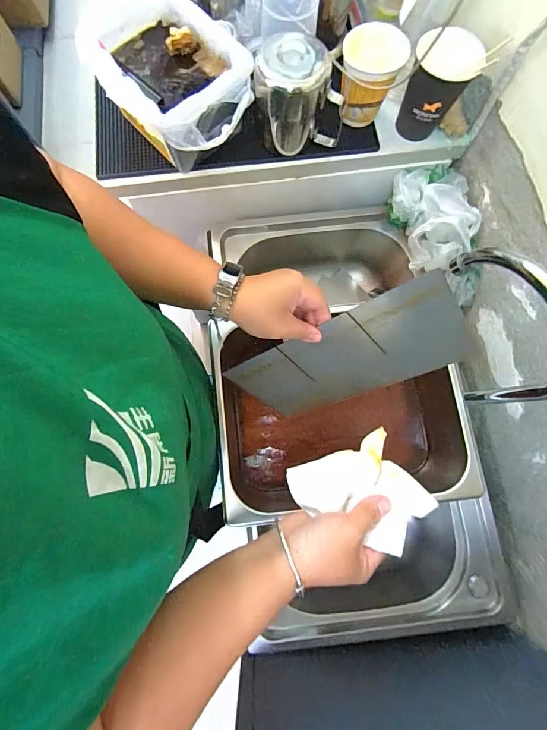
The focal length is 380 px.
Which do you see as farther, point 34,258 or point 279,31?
point 279,31

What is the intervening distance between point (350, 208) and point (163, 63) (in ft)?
1.248

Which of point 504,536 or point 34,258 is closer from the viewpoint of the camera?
point 34,258

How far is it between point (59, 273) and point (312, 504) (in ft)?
1.022

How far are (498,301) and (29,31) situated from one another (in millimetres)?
2319

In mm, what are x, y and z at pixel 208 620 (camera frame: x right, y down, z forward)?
(-52, 198, 319)

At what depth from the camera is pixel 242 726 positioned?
49.7 centimetres

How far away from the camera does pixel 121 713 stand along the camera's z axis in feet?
0.993

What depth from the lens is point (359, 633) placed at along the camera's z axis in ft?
1.959

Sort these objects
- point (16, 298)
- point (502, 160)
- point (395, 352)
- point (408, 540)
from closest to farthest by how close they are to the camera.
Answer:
point (16, 298) < point (395, 352) < point (502, 160) < point (408, 540)

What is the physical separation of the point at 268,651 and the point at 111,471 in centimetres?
54.3

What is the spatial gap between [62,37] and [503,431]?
2.323 m

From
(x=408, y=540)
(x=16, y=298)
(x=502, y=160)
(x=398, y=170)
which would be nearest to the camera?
(x=16, y=298)

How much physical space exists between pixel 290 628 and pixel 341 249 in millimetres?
659

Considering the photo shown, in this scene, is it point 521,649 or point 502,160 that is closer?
point 502,160

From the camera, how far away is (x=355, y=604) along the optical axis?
0.627 meters

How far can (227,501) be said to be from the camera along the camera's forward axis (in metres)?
0.480

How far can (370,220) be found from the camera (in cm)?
68.5

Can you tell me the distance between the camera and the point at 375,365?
447mm

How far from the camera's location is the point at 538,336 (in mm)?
539

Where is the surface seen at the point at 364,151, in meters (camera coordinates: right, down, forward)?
(0.145, -0.345, 0.579)

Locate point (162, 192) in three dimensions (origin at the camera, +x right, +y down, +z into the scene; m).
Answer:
(-0.184, -0.288, 0.588)

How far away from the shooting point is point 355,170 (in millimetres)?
608
